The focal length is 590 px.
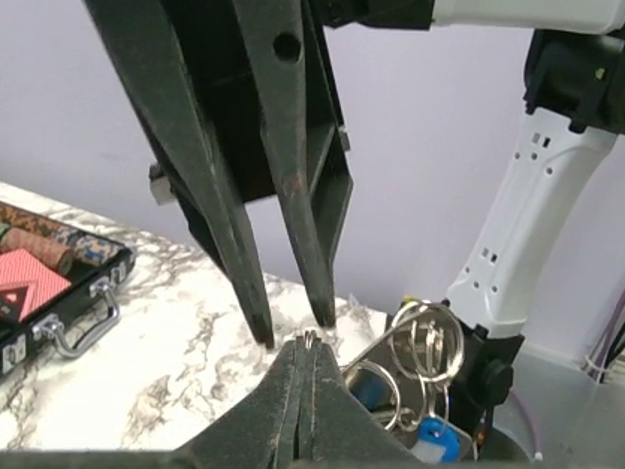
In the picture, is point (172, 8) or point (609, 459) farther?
point (609, 459)

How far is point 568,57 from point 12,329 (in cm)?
50.0

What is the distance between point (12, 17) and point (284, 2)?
81.1 cm

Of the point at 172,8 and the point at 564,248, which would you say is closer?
the point at 172,8

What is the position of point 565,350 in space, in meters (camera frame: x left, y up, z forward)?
(-0.380, -0.173, 0.850)

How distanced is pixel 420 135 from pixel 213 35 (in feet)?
2.137

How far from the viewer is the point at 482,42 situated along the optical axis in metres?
0.748

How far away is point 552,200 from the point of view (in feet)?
1.530

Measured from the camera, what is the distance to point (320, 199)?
213 mm

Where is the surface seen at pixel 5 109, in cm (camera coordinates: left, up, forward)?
(44.7, 18.0, 88.1)

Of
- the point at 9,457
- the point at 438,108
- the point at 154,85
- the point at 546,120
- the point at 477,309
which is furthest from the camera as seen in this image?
the point at 438,108

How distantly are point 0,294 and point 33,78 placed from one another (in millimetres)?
411

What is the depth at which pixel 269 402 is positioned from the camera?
100 millimetres

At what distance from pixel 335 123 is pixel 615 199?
684 mm

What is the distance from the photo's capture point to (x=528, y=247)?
18.95 inches

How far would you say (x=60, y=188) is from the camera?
2.959ft

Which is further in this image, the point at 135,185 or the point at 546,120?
the point at 135,185

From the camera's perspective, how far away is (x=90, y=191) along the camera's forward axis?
0.895m

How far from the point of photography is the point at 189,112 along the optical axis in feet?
0.567

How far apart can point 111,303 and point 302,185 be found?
510mm

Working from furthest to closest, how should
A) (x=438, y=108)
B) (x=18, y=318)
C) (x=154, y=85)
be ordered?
(x=438, y=108) > (x=18, y=318) > (x=154, y=85)

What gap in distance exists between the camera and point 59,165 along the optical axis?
2.924ft

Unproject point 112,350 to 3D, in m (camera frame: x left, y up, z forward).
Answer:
(0.199, -0.116, 0.582)
